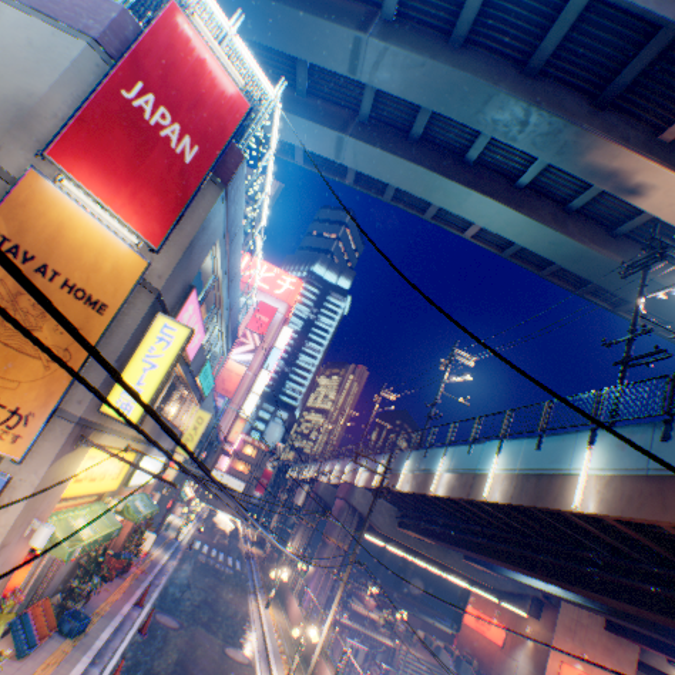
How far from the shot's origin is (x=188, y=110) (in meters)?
9.30

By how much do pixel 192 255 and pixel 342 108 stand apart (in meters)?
16.9

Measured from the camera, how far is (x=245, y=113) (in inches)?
413

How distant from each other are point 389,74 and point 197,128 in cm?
1278

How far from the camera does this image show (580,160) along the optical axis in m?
19.7

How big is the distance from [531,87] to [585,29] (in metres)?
2.34

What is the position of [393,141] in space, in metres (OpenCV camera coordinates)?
(2.73, -10.06, 23.47)

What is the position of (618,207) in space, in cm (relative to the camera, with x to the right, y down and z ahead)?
(1326, -628, 2304)

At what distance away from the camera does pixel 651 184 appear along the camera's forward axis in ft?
64.1

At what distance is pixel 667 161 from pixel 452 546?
862 inches

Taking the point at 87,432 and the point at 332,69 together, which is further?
the point at 332,69

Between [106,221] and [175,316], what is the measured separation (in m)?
3.38

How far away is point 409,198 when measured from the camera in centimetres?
2814

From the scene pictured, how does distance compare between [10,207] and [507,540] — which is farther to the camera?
[507,540]

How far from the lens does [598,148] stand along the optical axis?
18.9m

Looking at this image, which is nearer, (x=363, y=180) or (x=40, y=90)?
(x=40, y=90)

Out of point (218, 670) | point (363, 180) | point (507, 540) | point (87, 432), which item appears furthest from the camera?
point (363, 180)

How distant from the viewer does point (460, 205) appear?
80.7ft

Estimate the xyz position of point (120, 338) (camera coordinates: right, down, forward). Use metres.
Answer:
(-4.48, 0.01, 8.93)

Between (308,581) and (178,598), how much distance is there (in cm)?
1450

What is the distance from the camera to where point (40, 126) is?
7344 mm

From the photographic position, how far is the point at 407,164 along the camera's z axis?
919 inches

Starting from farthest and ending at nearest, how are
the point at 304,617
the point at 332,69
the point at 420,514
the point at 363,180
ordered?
the point at 420,514, the point at 363,180, the point at 304,617, the point at 332,69
